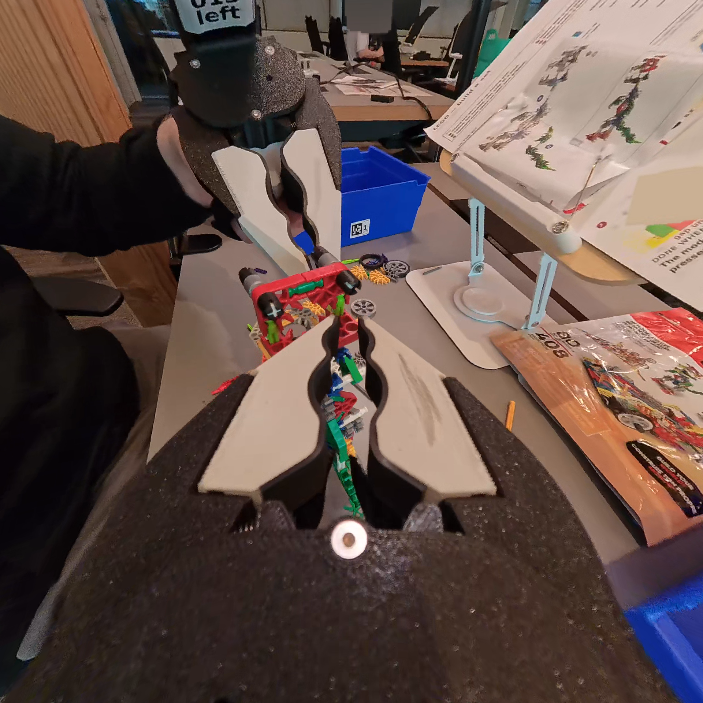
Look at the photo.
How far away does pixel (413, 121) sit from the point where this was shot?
approx. 84.8 centimeters
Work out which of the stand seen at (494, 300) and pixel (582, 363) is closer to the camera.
pixel (582, 363)
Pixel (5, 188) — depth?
approx. 30.0 centimeters
